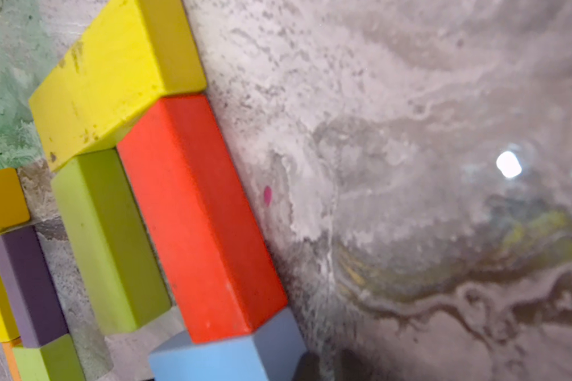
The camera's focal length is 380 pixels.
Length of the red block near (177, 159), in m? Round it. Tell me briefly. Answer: The longest measurement of the red block near (177, 159) is around 0.06 metres.
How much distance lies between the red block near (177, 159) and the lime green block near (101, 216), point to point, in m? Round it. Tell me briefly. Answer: The red block near (177, 159) and the lime green block near (101, 216) are 0.06 metres apart.
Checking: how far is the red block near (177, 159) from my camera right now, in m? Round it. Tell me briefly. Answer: The red block near (177, 159) appears at a camera distance of 0.10 metres.
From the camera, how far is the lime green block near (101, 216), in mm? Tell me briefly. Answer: From the viewpoint of this photo, the lime green block near (101, 216) is 134 millimetres away.
